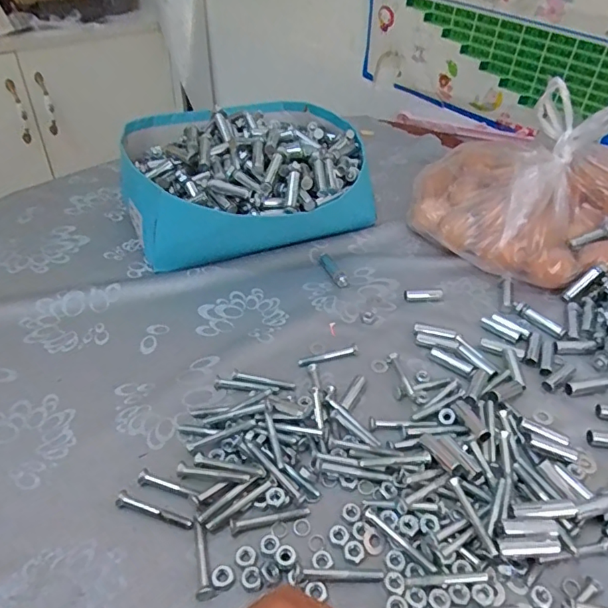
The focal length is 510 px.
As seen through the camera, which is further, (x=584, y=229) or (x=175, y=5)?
(x=175, y=5)

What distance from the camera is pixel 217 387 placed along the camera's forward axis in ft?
1.419

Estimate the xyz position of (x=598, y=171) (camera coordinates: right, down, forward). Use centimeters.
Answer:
(31.8, -14.4, 54.8)

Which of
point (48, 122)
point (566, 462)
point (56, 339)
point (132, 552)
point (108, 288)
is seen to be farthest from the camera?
point (48, 122)

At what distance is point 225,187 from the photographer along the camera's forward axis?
1.714ft

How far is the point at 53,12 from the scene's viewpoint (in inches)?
44.86

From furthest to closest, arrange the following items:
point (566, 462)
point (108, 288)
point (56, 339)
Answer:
point (108, 288)
point (56, 339)
point (566, 462)

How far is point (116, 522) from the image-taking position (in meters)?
0.343

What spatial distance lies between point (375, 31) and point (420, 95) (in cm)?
13.7

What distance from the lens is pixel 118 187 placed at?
66.3 centimetres

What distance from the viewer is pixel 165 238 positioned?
0.531 m

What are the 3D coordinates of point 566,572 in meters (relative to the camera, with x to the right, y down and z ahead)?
(0.170, 0.175, 0.329)

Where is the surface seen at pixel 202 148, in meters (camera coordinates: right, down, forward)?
(-0.110, -0.168, 0.551)

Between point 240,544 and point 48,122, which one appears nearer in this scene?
point 240,544

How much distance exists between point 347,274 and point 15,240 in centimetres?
39.2

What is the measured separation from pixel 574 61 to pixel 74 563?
31.39 inches

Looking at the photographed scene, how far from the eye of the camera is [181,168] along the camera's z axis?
0.556 meters

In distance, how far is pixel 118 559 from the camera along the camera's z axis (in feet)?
1.077

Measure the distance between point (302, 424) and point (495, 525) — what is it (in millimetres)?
152

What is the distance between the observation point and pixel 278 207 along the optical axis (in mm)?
520

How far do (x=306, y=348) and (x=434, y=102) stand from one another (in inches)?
23.58

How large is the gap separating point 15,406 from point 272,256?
11.48 inches

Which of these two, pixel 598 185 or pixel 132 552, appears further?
pixel 598 185
